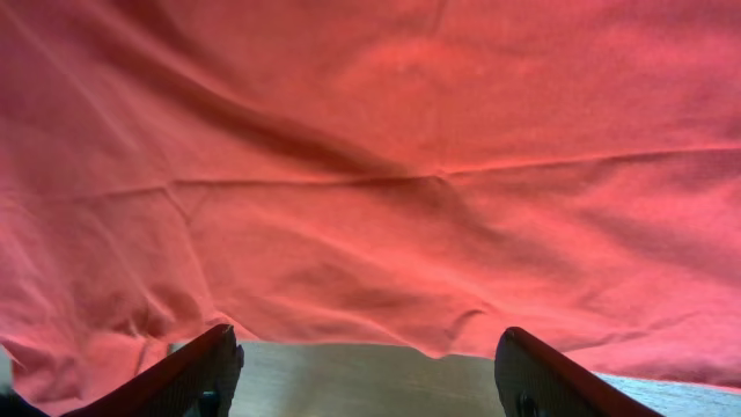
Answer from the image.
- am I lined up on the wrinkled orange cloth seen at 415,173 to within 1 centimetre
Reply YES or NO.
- NO
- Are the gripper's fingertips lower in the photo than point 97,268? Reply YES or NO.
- YES
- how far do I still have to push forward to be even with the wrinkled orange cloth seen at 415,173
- roughly 114 millimetres
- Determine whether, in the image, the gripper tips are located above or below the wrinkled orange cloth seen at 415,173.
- below
